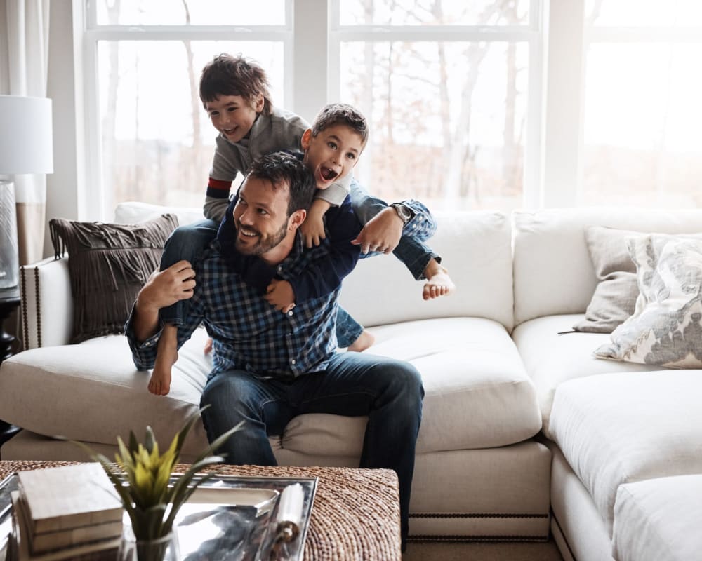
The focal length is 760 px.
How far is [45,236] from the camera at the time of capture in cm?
337

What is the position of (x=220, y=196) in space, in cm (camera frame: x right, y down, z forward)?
(-36, -23, 212)

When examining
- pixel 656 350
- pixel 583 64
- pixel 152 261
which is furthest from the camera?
pixel 583 64

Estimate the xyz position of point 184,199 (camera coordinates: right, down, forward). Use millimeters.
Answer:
(-764, -372, 3490)

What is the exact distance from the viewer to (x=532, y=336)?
258cm

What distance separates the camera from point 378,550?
124cm

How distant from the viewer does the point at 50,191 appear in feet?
11.0

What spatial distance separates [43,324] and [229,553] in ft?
4.46

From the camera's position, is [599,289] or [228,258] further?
[599,289]

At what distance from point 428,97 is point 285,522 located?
2.49 meters

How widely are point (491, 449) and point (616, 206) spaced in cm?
158

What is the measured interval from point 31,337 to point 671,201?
105 inches

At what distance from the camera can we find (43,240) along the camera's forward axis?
3318 mm

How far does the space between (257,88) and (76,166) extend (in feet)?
5.62

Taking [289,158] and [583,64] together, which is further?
[583,64]

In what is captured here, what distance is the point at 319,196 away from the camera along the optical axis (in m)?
1.92

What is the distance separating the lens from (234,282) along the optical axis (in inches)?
77.3

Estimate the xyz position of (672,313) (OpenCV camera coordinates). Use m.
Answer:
(0.91, 0.09, 2.15)

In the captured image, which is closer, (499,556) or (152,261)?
(499,556)

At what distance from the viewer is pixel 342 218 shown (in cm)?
202

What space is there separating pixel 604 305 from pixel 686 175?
1182 mm

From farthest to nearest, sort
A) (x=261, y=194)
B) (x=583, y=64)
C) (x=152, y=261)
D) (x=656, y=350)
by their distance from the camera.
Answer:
1. (x=583, y=64)
2. (x=152, y=261)
3. (x=656, y=350)
4. (x=261, y=194)

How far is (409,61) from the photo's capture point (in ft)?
11.0
